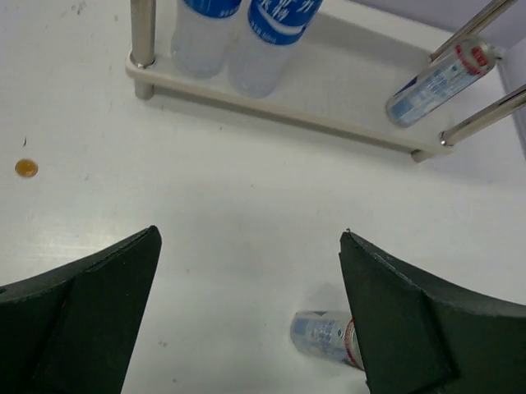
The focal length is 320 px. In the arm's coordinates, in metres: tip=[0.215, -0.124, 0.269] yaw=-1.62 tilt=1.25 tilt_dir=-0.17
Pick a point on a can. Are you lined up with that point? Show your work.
Can: pixel (470, 59)
Going straight down, the gripper lands at: (180, 284)
Offset right in the picture ≈ 0.279 m
Offset up in the picture ≈ 0.247 m
Picture right, in the arm's axes = (cos(yaw), sin(yaw)) = (cos(-1.62), sin(-1.62)) = (-0.049, -0.999)
Picture up, in the arm's axes = (-sin(yaw), cos(yaw)) = (0.999, -0.049)
Move = offset right × picture right + offset up × picture up = 0.279 × (-0.049, -0.999) + 0.247 × (0.999, -0.049) = (0.233, -0.291) m
Target = tip + move = (0.215, -0.124) + (0.233, -0.291) = (0.448, -0.415) m
Distance to move = √(0.233² + (-0.291)²) = 0.373 m
Lined up (within 0.02 m)? 0.373 ≥ 0.02, so no
